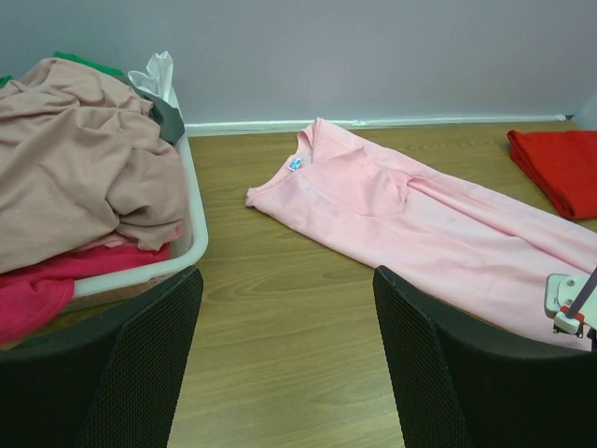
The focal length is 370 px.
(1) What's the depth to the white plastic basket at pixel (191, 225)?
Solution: 38.9 centimetres.
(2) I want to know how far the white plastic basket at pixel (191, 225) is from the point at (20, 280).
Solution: 15.4 centimetres.
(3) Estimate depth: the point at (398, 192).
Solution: 60.0 centimetres.
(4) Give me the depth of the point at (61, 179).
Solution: 31.4 centimetres.
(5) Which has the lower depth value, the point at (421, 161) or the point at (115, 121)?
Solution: The point at (115, 121).
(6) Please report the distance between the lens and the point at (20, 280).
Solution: 30.2 centimetres.
